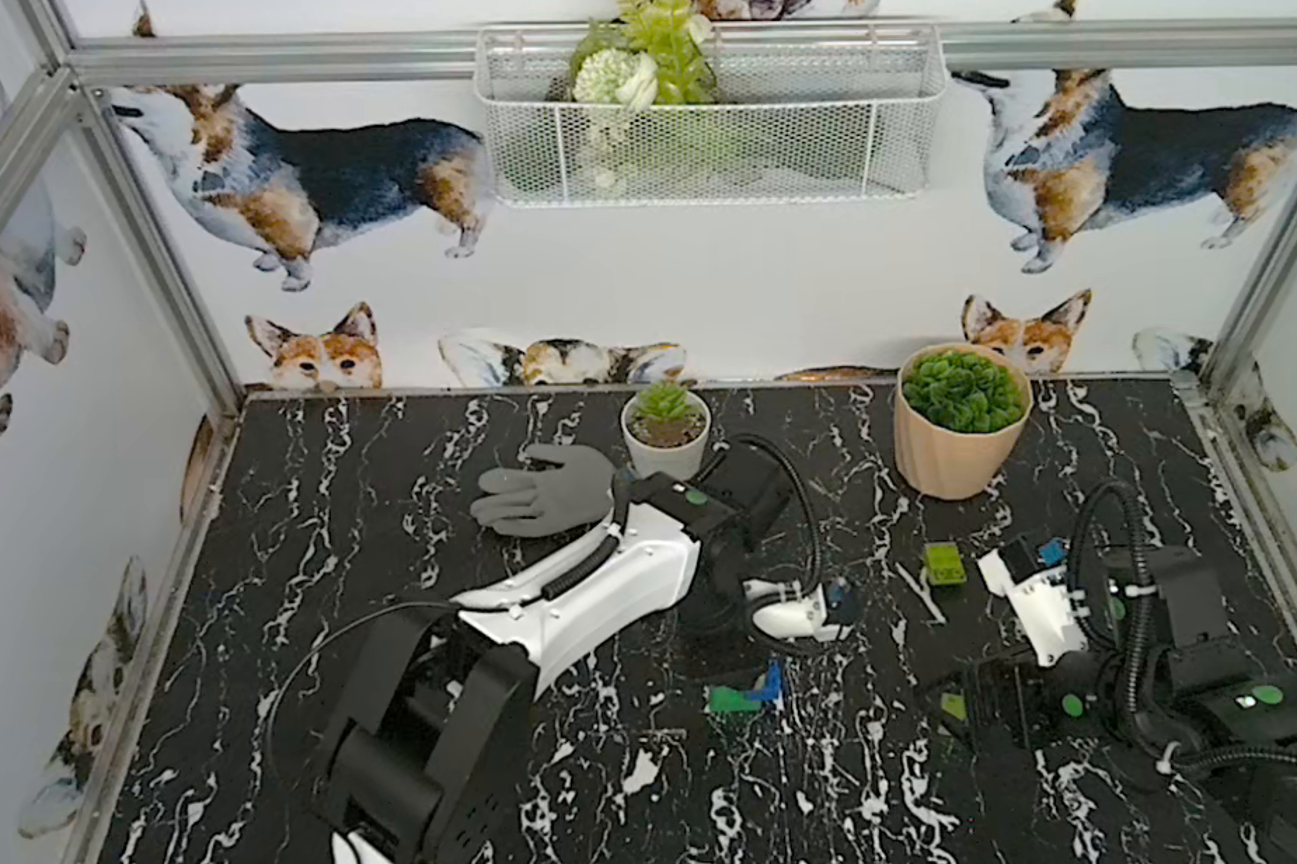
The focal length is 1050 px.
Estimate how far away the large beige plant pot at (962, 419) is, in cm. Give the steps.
Endpoints: (895, 419), (1029, 419)
Actual span ≈ 13.6 cm
Apparent span = 1029 - 895 = 134 px
Distance = focal length * actual span / apparent span = 1050 * 13.6 / 134 = 106.6 cm
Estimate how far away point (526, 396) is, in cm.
124.5
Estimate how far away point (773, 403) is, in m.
1.242
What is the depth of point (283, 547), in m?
1.107
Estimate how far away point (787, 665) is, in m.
1.009
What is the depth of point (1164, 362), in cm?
128.5
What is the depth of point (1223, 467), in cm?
119.3
